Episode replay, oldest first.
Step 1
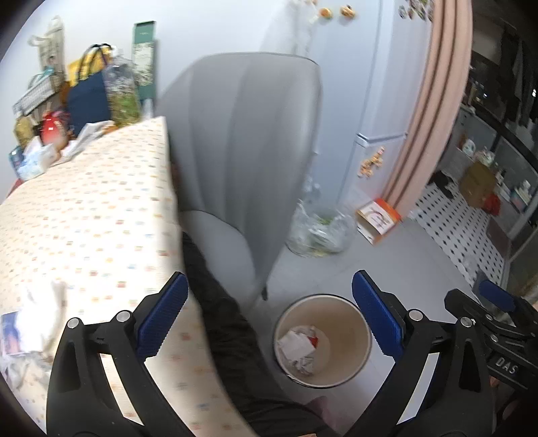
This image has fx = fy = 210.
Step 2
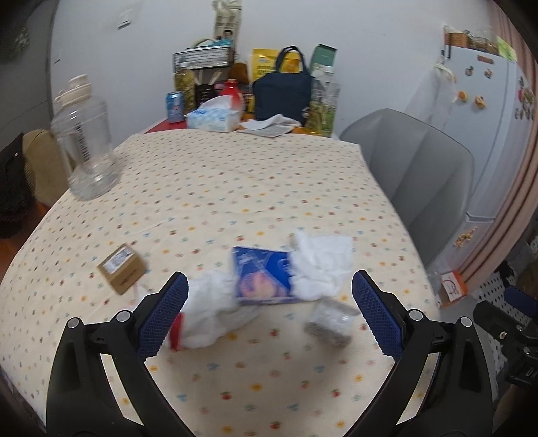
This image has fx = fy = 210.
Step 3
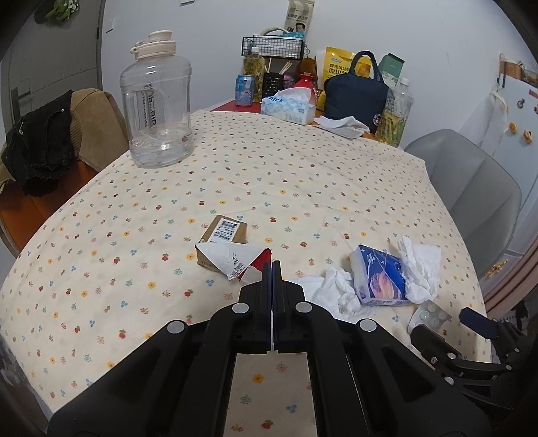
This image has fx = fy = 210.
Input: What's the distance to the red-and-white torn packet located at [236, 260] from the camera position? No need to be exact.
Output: 150 millimeters
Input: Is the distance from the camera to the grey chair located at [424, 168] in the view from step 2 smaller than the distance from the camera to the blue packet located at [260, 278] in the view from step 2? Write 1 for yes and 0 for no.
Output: 0
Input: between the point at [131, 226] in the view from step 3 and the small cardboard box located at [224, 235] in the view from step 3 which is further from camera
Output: the point at [131, 226] in the view from step 3
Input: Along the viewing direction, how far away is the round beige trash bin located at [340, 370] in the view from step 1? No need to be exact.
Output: 425 millimeters
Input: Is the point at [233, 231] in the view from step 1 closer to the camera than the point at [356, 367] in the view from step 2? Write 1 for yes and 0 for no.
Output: 0
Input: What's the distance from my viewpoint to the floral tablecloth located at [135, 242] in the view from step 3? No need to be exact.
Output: 186 millimeters
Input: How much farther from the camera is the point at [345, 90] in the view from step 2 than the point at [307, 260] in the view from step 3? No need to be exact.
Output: 642 millimeters
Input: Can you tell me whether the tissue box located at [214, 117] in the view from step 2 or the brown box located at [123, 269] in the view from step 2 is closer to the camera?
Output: the brown box
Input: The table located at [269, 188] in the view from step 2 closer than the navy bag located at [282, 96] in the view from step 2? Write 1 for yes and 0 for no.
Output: 1
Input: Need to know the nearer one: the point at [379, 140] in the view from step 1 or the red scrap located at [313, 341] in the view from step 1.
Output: the red scrap located at [313, 341] in the view from step 1
